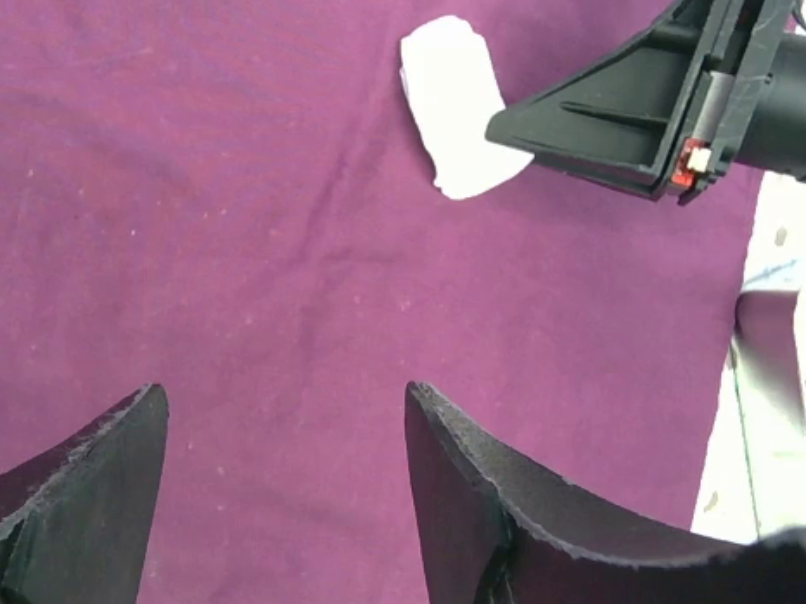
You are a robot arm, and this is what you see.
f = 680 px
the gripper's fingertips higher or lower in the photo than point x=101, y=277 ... lower
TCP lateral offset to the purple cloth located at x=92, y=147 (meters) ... left by 0.08
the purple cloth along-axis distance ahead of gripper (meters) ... 0.12
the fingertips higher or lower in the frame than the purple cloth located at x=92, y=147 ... lower
